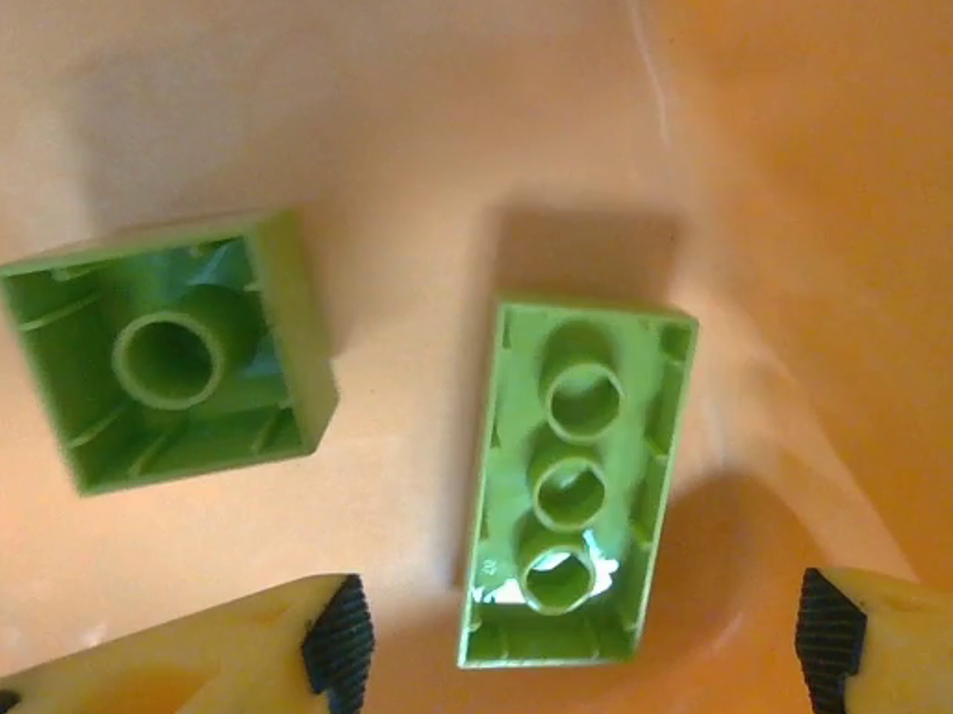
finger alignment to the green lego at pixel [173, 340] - Left: 5.6 cm; up: 2.9 cm
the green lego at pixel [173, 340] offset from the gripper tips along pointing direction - 1.9 cm
